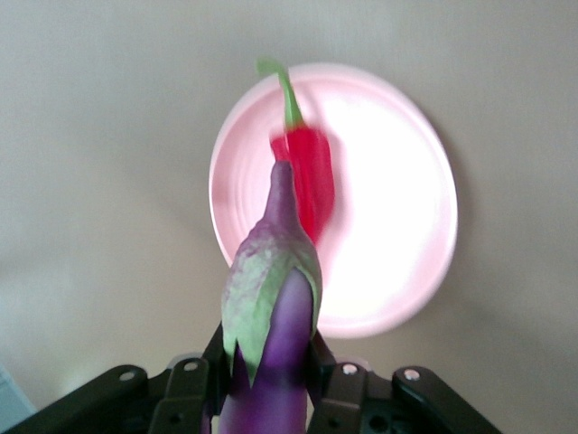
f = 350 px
Estimate the camera's range to the purple eggplant at (270, 336).
Estimated at 119mm.

the camera and the pink plate at (397, 217) less than 200mm apart?
no

distance from camera to the red chili pepper at (309, 167)?
Approximately 258mm.

What's the spatial distance between the surface at (264, 172) and the red chili pepper at (309, 167)?
About 51mm.

Between the surface at (264, 172) and the surface at (414, 42), which is further from where the shot was taken?
the surface at (264, 172)

Who's closer to the camera, the surface at (368, 27) or the surface at (247, 124)?
The surface at (368, 27) is the nearer one.

For my depth test, please say which of the surface at (457, 247) and the surface at (109, 252) is the farther object.
The surface at (109, 252) sits farther back.

How much distance lies between the surface at (414, 42) and the surface at (368, 27), point to point?
34mm or so.

